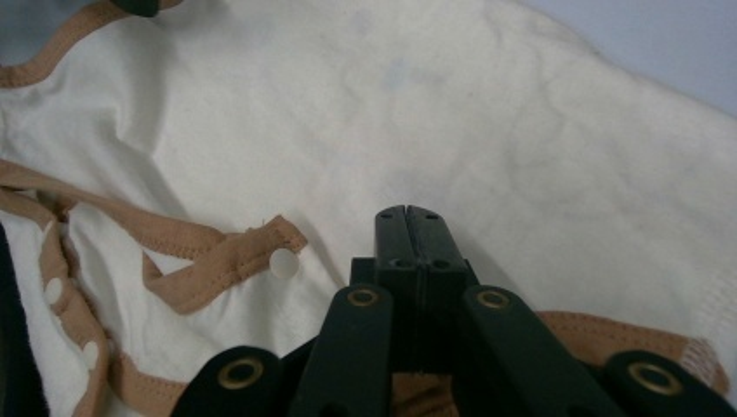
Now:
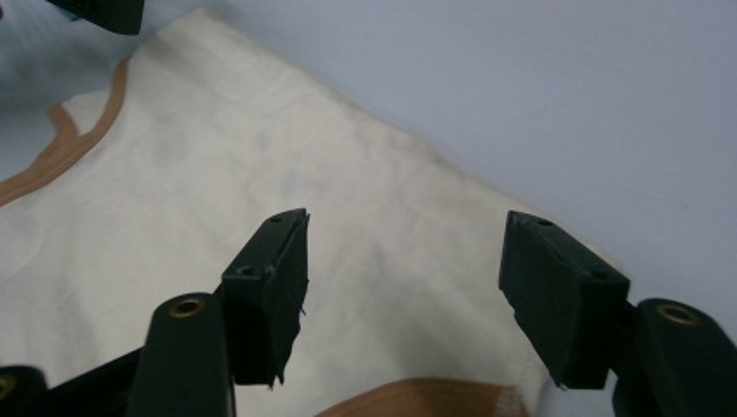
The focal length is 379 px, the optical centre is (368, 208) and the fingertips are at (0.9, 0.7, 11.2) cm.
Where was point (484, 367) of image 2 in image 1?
[657, 311]
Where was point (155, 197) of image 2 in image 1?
[237, 80]
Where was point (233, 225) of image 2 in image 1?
[328, 117]
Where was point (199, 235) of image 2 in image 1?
[288, 126]
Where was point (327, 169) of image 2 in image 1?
[445, 58]
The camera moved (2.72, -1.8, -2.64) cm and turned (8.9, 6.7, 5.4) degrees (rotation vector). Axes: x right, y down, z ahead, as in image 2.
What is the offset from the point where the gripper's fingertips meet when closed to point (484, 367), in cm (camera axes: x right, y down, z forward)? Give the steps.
In image 1: (657, 311)
Lens distortion: small
With the camera's turn undone = (657, 311) rotated by (-8.9, -6.7, -5.4) degrees = (615, 341)
Disparity in x = 615 - 484 = 131 px
Pixels from centre = 615 - 368 = 247 px
Depth = (focal length * move right - pixels from centre * move ahead) / disparity = (379 * 2.72 - 247 * (-2.64)) / 131 = (1030.88 - (-652.08)) / 131 = 1682.96 / 131 = 12.8 cm
Right of the camera = (x - centre x) * depth / focal length = (484 - 368) * 12.8 / 379 = 3.9 cm
Down from the camera = (y - centre y) * depth / focal length = (367 - 208) * 12.8 / 379 = 5.4 cm
From the fingertips = (right, down, depth) - fingertips = (3.9, 5.4, 12.8) - (0.9, 0.7, 11.2) = (3.0, 4.7, 1.6) cm
Between the fingers? no
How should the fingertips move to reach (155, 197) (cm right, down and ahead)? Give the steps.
In image 1: (237, 80)
Lens distortion: small
With the camera's turn undone = (237, 80) rotated by (-8.9, -6.7, -5.4) degrees = (182, 153)
Disparity in y = 153 - 197 = -44 px
Pixels from centre = 153 - 208 = -55 px
Depth = (focal length * move down - pixels from centre * move ahead) / disparity = (379 * (-1.8) - (-55) * (-2.64)) / (-44) = (-682.2 - 145.2) / (-44) = -827.4 / (-44) = 18.8 cm
Right of the camera = (x - centre x) * depth / focal length = (155 - 368) * 18.8 / 379 = -10.6 cm
Down from the camera = (y - centre y) * depth / focal length = (197 - 208) * 18.8 / 379 = -0.5 cm
From the fingertips = (right, down, depth) - fingertips = (-10.6, -0.5, 18.8) - (0.9, 0.7, 11.2) = (-11.5, -1.2, 7.6) cm
Between the fingers? no
